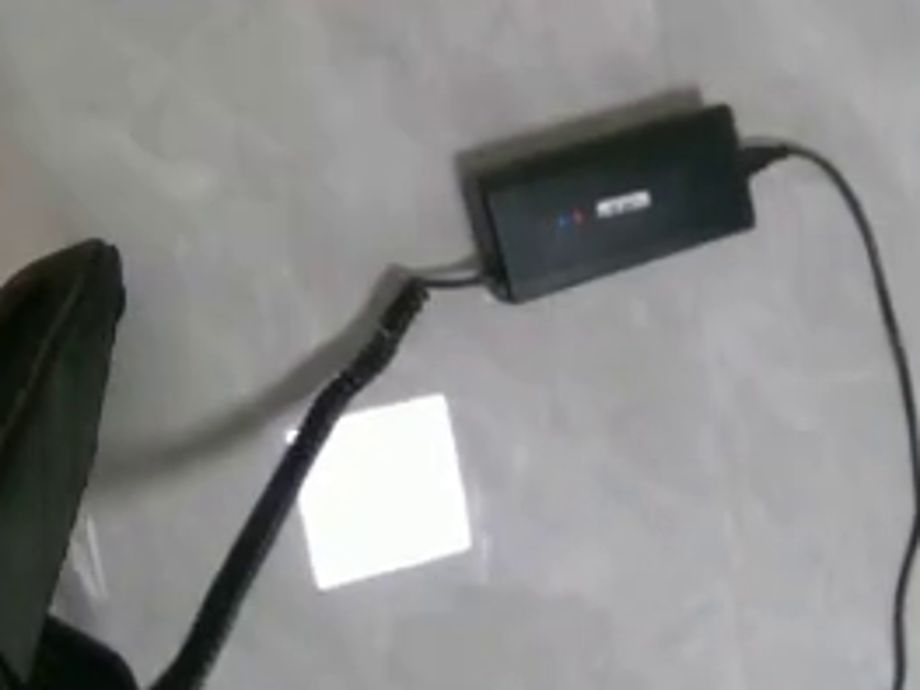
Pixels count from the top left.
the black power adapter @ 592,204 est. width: 9.8 centimetres
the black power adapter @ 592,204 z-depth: 83.3 centimetres
